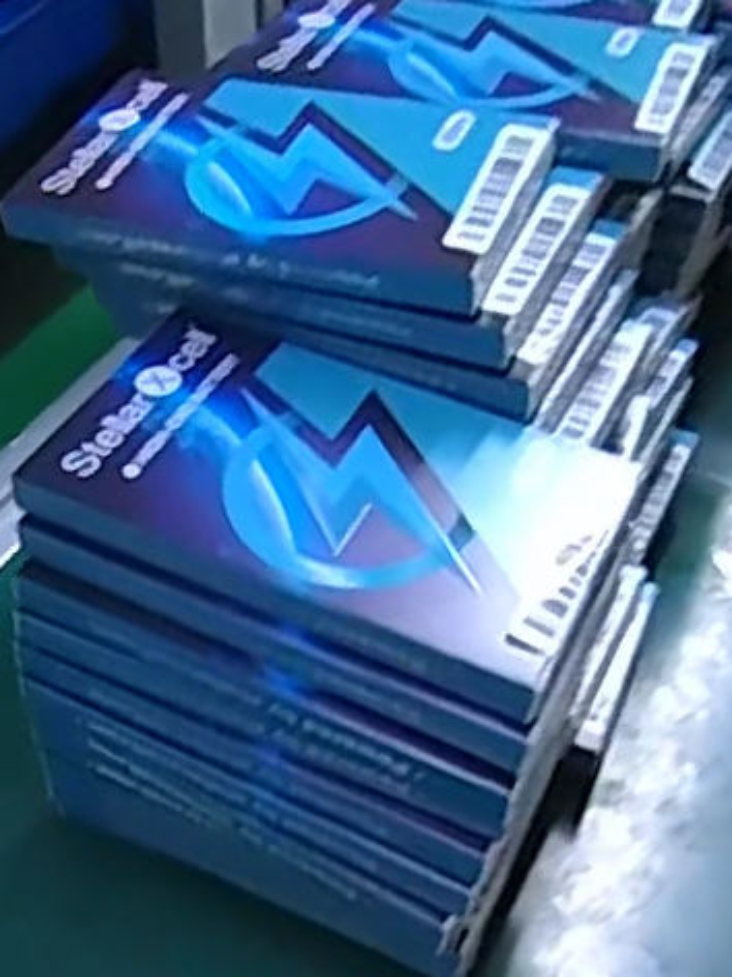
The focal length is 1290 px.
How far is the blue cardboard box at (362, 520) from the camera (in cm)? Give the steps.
Opposite edges: (91, 397), (583, 606)
True size ≈ 12.9 cm
Size in the image = √((583 − 91)² + (606 − 397)²) = 535 px
Distance from the camera = focal length × true size ÷ size in the image = 1290 × 12.9 ÷ 535 = 31.1 cm
